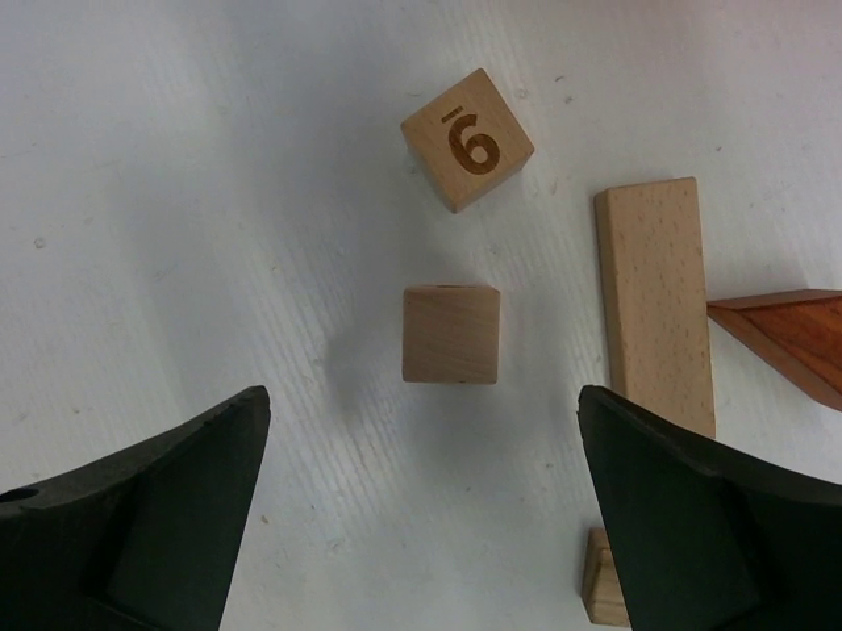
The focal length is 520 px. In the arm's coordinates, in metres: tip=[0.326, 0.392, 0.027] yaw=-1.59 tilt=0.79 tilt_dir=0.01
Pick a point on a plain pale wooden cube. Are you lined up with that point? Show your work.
Plain pale wooden cube: pixel (450, 334)
Going straight down, the gripper lands at: (428, 376)
Gap right in the picture ≈ 0.008 m
Gap up in the picture ≈ 0.013 m
Picture right, in the arm's axes = (cos(yaw), sin(yaw)) = (cos(-1.59), sin(-1.59)) = (-0.019, -1.000)
Picture up, in the arm's axes = (-sin(yaw), cos(yaw)) = (1.000, -0.019)
Move = gap right * picture right + gap up * picture up = 0.008 * (-0.019, -1.000) + 0.013 * (1.000, -0.019) = (0.013, -0.008) m
Target = tip + move = (0.326, 0.392) + (0.013, -0.008) = (0.339, 0.384) m
Length of the move = sqrt(0.013^2 + (-0.008)^2) = 0.015 m
Lined up (within 0.02 m)? 0.015 < 0.02, so yes
